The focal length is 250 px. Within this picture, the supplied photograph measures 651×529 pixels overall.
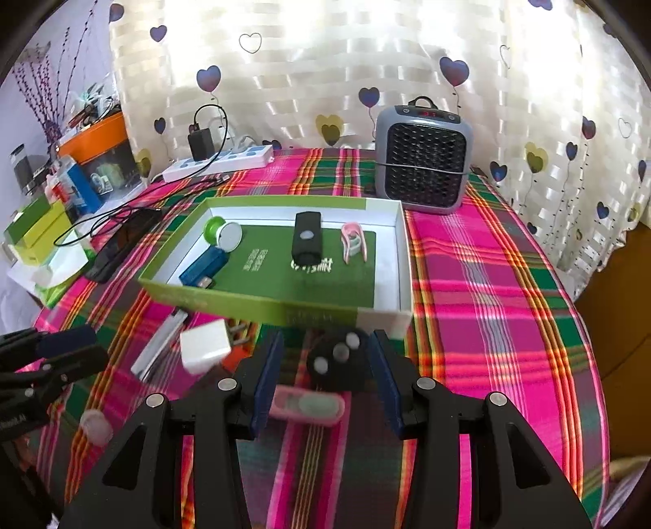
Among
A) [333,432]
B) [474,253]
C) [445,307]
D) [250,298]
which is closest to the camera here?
[333,432]

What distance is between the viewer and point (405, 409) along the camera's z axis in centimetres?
6.8

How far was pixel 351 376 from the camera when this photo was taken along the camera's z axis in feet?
0.488

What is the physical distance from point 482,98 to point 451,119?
267mm

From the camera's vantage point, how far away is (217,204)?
293 millimetres

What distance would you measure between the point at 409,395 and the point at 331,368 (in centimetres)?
8.5

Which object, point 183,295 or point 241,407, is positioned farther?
point 183,295

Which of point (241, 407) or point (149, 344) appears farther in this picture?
point (149, 344)

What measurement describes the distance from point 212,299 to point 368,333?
12.2 centimetres

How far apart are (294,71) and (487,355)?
1.807 ft

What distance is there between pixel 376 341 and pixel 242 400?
0.060 m

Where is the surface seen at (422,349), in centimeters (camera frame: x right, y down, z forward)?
(7.4, 5.7, 17.1)

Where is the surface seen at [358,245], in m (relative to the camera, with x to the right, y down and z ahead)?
(0.034, -0.026, 0.239)

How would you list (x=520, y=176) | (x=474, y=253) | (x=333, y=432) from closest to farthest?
1. (x=333, y=432)
2. (x=474, y=253)
3. (x=520, y=176)

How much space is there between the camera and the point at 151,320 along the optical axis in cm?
20.0

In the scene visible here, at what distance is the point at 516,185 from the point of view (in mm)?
455

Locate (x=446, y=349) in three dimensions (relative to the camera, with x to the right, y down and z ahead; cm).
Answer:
(9.4, 5.8, 16.9)

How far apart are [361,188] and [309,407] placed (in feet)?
1.017

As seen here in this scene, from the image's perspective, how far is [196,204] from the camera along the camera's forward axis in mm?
358

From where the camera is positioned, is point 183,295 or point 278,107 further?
point 278,107

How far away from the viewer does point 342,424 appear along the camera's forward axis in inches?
5.45

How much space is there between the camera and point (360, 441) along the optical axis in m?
0.129

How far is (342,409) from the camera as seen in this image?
12.8 centimetres
